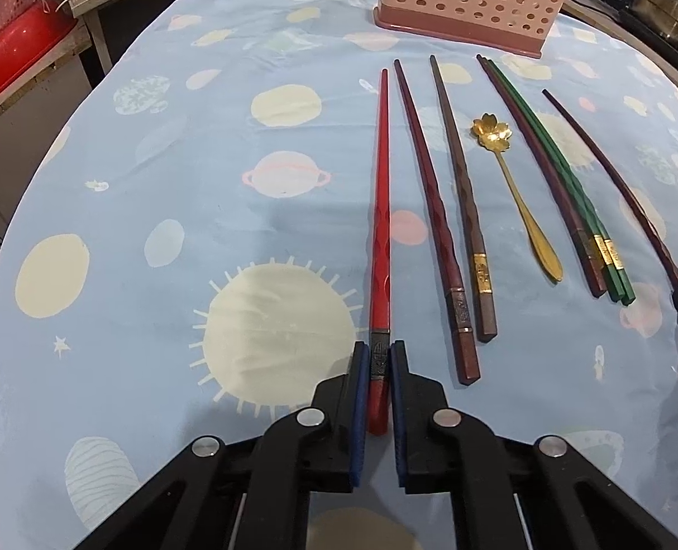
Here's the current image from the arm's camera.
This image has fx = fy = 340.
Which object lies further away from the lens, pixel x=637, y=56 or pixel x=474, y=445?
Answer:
The more distant is pixel x=637, y=56.
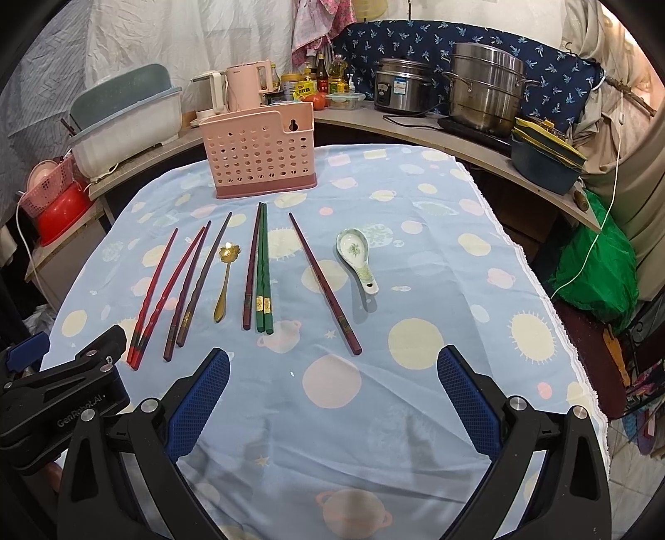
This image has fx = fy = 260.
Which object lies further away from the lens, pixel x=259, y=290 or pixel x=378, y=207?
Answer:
The more distant is pixel x=378, y=207.
